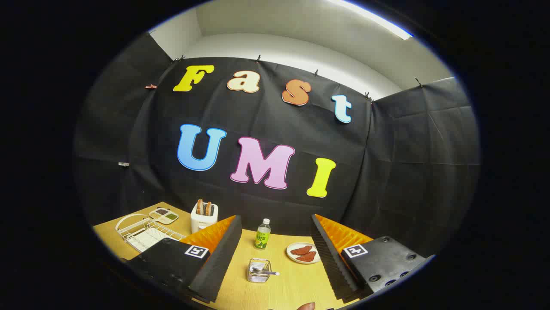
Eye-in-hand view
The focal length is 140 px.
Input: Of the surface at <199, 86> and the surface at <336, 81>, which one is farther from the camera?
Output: the surface at <336, 81>
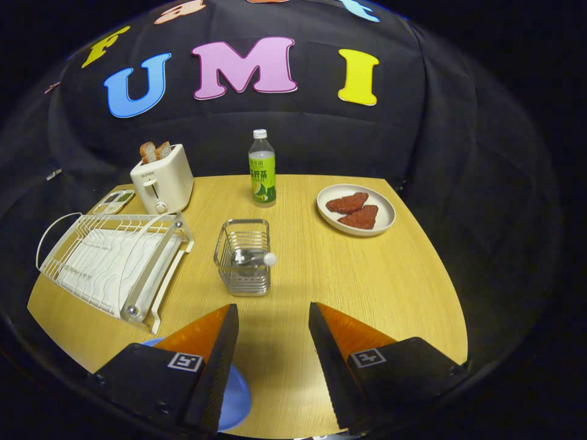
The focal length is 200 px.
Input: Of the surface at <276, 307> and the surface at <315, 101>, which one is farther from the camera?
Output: the surface at <315, 101>
